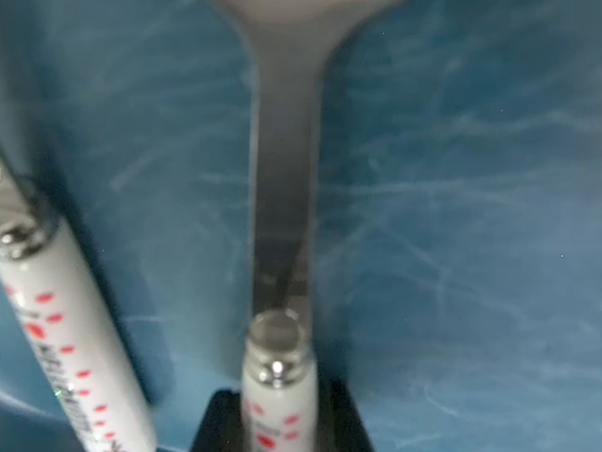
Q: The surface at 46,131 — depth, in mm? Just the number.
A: 61
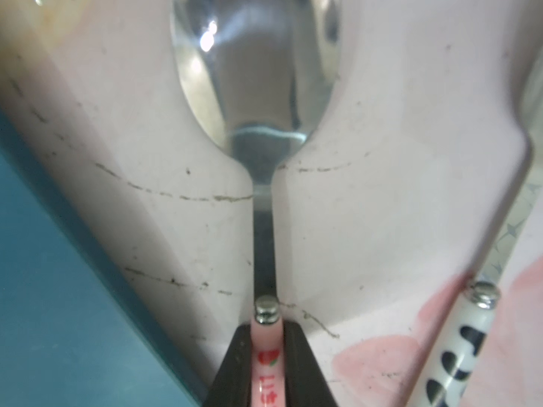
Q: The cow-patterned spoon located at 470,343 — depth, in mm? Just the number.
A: 84
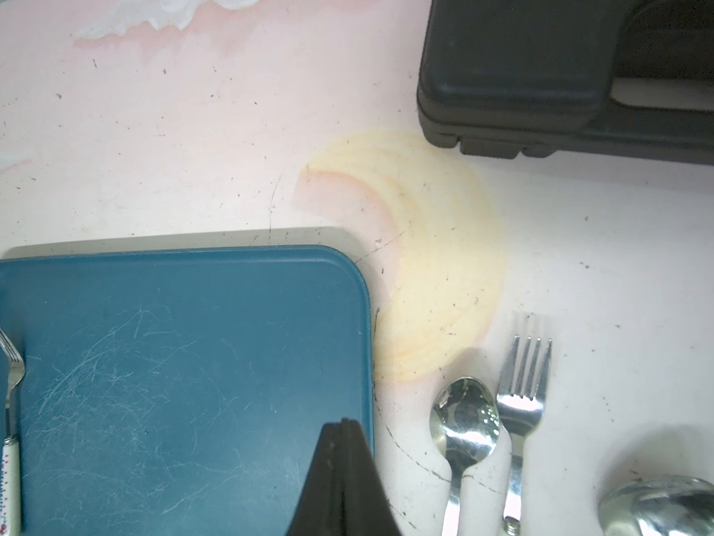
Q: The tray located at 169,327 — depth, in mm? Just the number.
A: 228
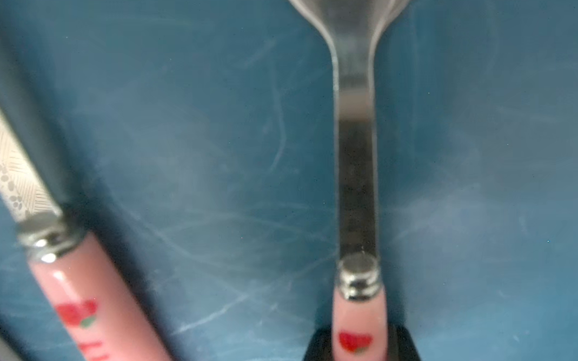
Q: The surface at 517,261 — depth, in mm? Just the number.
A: 73
